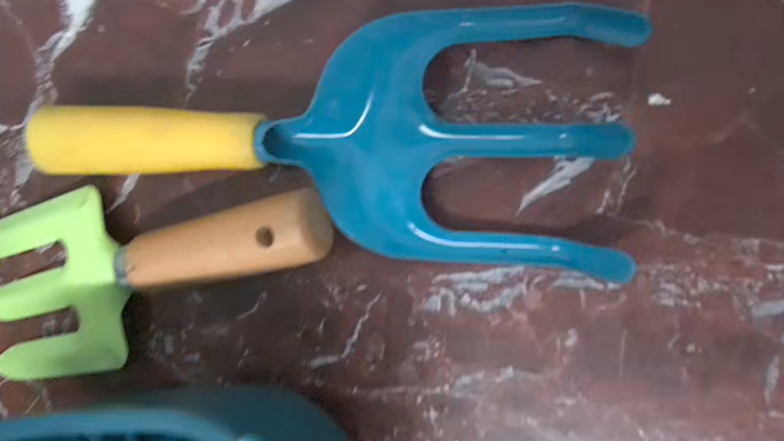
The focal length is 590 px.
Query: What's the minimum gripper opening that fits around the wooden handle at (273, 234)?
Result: 0.021 m
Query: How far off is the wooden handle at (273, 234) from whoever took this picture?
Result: 0.191 m
